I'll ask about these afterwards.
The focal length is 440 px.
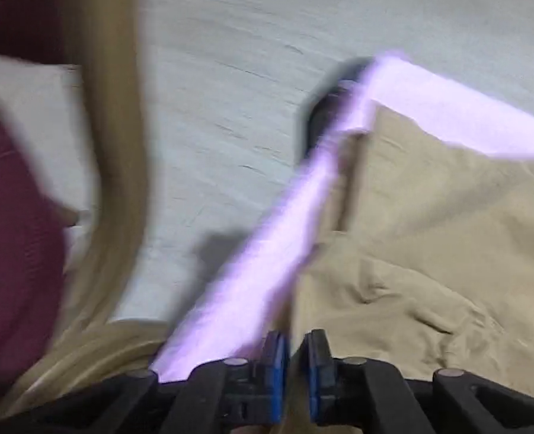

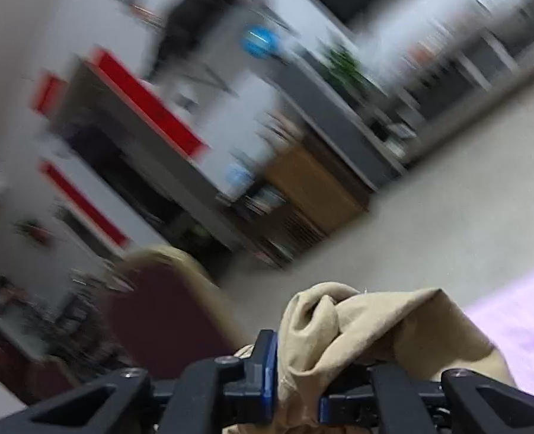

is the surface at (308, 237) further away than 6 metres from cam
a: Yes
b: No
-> b
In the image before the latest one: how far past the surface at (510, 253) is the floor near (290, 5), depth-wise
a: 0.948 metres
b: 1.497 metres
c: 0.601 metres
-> a
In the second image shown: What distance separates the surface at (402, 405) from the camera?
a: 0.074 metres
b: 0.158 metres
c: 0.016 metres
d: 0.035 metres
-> a
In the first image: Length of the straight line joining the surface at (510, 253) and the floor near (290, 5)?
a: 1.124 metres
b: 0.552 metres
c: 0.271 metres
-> a
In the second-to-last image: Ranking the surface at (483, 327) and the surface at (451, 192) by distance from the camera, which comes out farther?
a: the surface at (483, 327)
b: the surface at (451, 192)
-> b
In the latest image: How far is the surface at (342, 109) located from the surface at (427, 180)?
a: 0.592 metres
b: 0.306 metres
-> a
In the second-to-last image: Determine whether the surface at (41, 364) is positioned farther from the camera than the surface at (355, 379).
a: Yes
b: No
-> a
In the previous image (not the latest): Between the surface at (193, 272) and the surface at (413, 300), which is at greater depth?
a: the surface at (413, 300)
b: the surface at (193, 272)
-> b
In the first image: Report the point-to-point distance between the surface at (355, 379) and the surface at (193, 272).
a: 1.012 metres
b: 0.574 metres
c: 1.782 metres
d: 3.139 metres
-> b
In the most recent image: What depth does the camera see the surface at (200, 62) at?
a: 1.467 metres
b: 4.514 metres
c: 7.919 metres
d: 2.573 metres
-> d
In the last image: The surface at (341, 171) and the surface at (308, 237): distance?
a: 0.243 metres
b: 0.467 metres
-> b
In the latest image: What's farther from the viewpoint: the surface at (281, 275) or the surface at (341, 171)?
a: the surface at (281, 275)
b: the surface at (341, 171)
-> a
